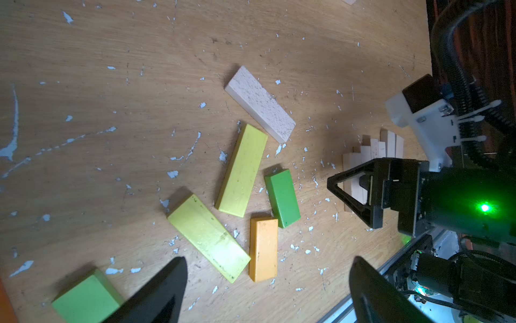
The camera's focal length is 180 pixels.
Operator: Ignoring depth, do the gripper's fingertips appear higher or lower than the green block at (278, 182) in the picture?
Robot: lower
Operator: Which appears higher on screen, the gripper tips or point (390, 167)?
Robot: point (390, 167)
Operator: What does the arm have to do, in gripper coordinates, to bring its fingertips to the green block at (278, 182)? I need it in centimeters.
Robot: 1.8cm to the right, 2.7cm down, 11.8cm forward
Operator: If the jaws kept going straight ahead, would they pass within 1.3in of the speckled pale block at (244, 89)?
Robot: no
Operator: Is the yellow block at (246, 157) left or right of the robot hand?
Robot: left
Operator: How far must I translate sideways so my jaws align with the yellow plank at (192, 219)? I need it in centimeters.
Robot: 6.4cm to the left
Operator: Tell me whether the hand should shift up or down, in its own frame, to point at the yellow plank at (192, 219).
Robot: down
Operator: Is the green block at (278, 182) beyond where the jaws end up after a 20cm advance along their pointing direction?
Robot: no
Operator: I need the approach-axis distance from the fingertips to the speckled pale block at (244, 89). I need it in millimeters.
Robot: 144mm
